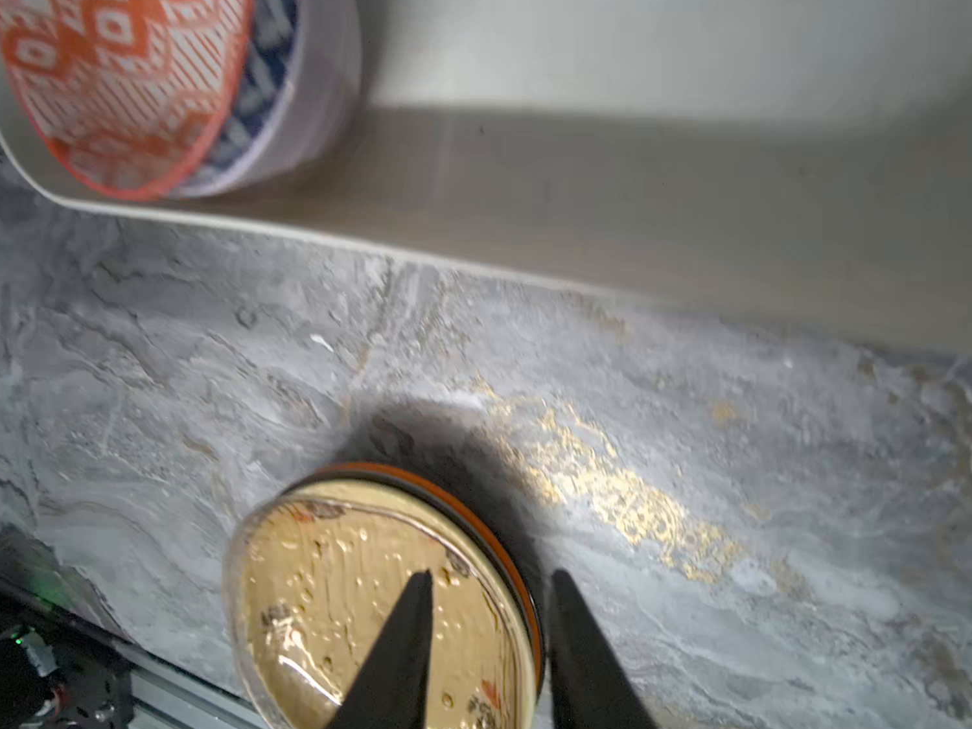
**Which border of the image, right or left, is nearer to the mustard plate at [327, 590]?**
left

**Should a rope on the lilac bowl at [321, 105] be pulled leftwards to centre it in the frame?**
no

